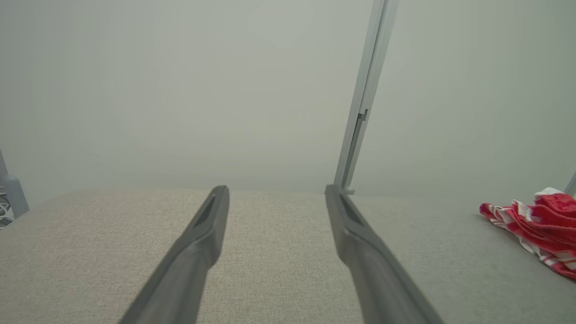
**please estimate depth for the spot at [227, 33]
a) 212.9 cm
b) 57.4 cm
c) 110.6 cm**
b

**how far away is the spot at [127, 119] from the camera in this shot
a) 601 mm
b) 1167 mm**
a

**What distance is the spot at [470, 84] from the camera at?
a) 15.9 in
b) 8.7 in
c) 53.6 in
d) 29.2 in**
d

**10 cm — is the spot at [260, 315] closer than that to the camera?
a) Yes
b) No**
b

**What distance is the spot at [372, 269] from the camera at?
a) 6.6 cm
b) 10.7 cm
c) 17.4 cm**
a

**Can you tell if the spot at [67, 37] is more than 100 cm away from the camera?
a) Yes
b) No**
b

